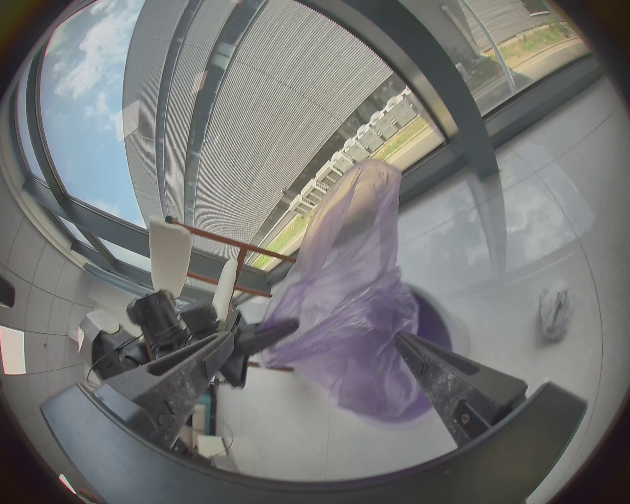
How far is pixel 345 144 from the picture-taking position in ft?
1.641

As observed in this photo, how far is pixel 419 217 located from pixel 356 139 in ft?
1.037

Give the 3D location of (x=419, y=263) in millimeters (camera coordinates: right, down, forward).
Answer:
(299, 34, 439)

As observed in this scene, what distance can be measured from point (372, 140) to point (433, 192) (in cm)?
25.5

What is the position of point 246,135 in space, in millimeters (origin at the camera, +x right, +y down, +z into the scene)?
(-221, -380, 470)

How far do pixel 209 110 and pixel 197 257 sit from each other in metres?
1.034

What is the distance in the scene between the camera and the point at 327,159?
1.895ft

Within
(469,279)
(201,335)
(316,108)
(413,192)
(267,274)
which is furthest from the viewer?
(267,274)

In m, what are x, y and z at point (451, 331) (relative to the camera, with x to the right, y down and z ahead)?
(0.318, 0.185, 0.307)

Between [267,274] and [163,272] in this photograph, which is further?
[267,274]

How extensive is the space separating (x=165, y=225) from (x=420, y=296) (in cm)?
79.9

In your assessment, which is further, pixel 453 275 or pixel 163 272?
pixel 163 272

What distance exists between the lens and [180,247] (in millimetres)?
555

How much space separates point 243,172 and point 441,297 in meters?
0.808

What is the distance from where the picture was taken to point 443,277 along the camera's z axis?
1.212 ft

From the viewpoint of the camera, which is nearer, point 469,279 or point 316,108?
point 469,279

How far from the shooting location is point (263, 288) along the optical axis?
1.341 metres

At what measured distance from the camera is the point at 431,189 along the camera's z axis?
18.32 inches

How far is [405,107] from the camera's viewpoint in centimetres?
34.5

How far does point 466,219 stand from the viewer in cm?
35.0

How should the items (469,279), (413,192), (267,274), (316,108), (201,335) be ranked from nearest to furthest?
(201,335) → (469,279) → (316,108) → (413,192) → (267,274)

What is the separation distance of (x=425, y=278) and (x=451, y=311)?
0.115 m

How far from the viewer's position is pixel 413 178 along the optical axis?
480 mm
